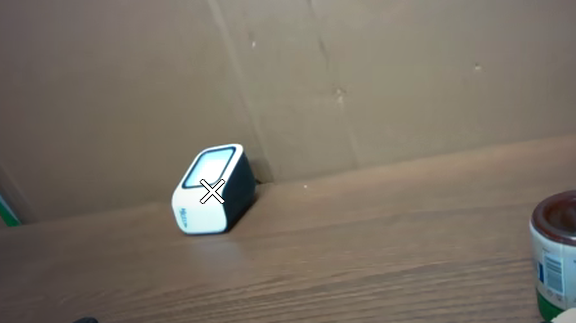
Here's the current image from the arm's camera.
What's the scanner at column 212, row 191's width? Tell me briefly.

Somewhere near 12.7 cm.

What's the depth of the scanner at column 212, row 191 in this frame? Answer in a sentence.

The depth is 57.4 cm.

